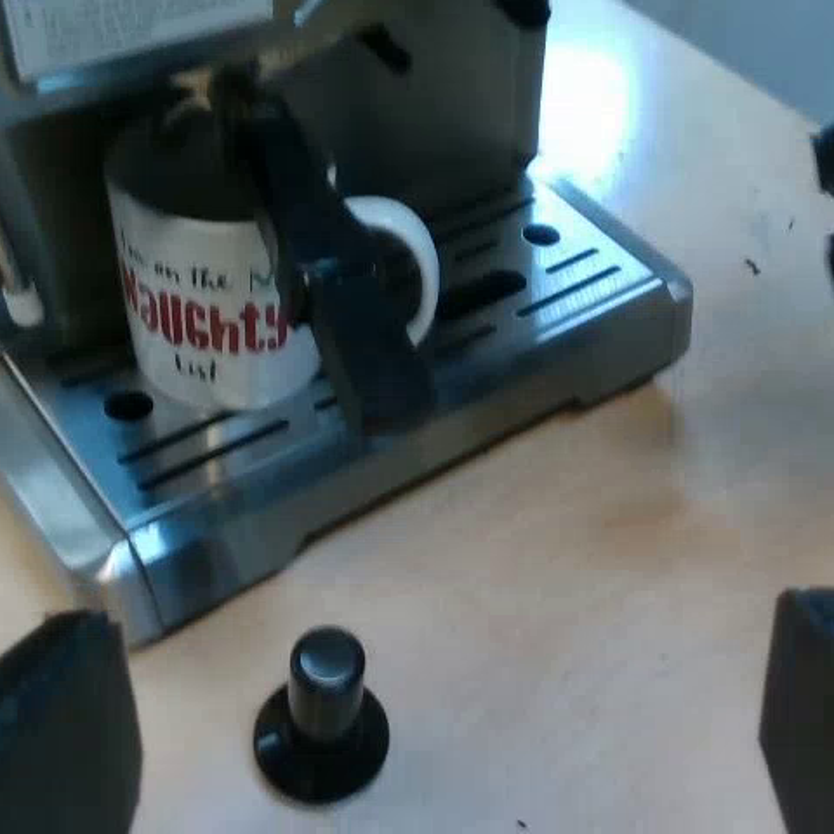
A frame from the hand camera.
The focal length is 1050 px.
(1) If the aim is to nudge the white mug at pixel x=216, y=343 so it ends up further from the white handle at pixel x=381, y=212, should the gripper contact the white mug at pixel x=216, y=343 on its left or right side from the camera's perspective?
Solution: Right
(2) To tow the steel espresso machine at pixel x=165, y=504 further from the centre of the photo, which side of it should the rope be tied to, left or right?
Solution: Left
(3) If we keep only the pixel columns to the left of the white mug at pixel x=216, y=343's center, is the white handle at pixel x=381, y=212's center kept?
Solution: No
